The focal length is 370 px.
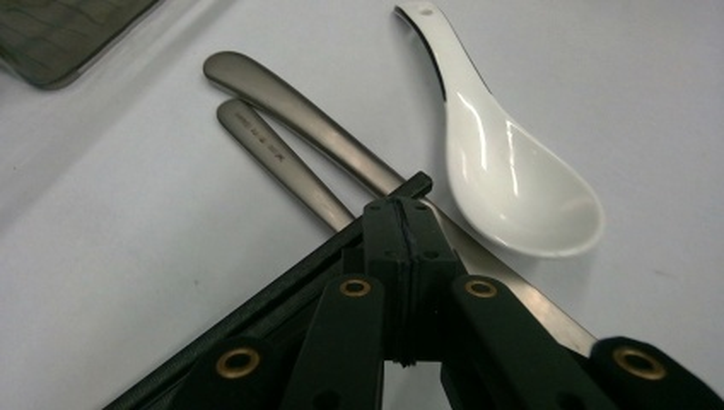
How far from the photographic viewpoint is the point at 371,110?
0.147 meters

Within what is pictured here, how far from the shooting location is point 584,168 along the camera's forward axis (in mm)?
136

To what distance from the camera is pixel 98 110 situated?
0.477 feet

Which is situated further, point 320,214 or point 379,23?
point 379,23

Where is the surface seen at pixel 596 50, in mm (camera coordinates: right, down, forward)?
(106, -69, 164)

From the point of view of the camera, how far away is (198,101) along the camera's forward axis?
5.82 inches

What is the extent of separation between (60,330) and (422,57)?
0.534ft

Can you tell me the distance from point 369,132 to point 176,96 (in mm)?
80

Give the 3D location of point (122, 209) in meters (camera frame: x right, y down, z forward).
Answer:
(-0.082, 0.002, 0.127)

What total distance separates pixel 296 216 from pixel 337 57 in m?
0.076

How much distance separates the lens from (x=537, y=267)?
4.70 inches

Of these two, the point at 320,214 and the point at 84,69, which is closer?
the point at 320,214

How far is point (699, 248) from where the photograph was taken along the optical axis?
0.123 metres

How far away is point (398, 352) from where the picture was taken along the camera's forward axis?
0.078m

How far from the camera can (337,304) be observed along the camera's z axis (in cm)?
6.4

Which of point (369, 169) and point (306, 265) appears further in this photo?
point (369, 169)

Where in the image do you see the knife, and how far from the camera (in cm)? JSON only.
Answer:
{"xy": [342, 144], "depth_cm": 13.4}

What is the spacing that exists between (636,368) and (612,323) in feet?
0.232
